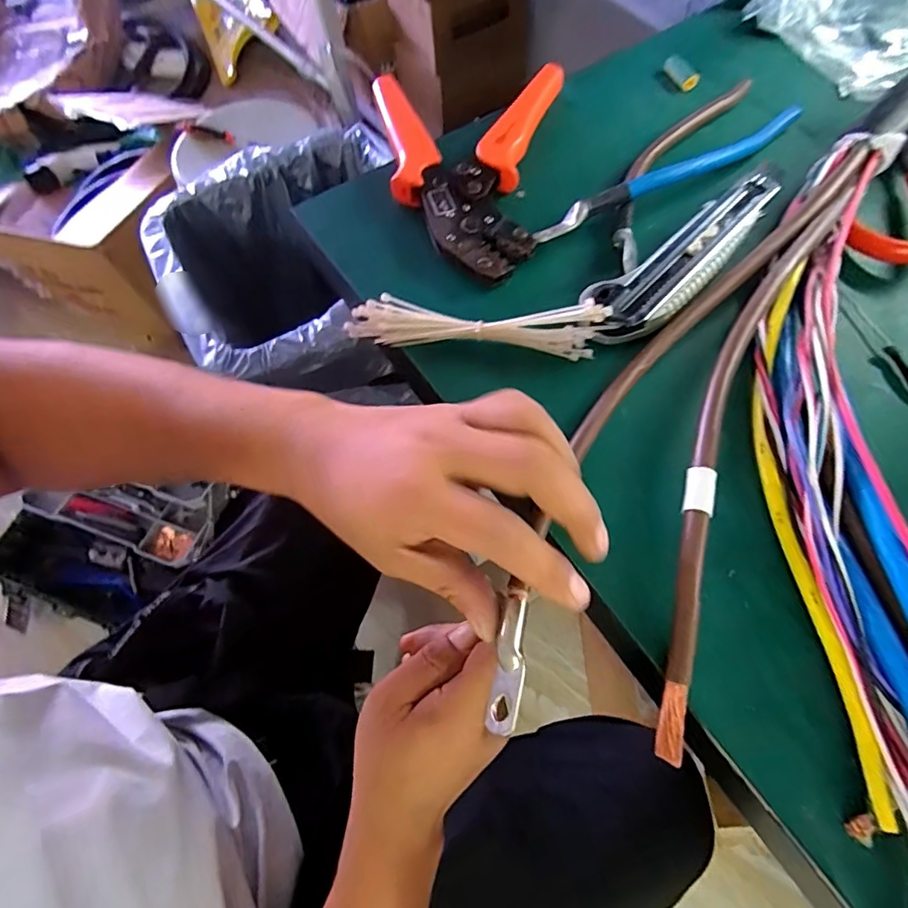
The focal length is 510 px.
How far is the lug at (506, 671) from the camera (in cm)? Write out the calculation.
Opposite edges: (520, 588), (500, 736)
Physical size parallel to the image plane ~ 6.1 cm
Size in pixels = sqrt((520 - 500)**2 + (736 - 588)**2) = 149 px
Distance from the camera = focal length * physical size / size in pixels = 510 * 6.1 / 149 = 20.9 cm
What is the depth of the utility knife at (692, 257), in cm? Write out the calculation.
Opposite edges: (580, 304), (770, 171)
Physical size parallel to the image plane ~ 12.9 cm
Size in pixels = sqrt((770 - 580)**2 + (304 - 171)**2) = 232 px
Distance from the camera = focal length * physical size / size in pixels = 510 * 12.9 / 232 = 28.4 cm
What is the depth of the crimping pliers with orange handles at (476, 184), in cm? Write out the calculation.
Opposite edges: (379, 76), (502, 280)
Physical size parallel to the image plane ~ 15.4 cm
Size in pixels = sqrt((502 - 379)**2 + (280 - 76)**2) = 238 px
Distance from the camera = focal length * physical size / size in pixels = 510 * 15.4 / 238 = 33.0 cm
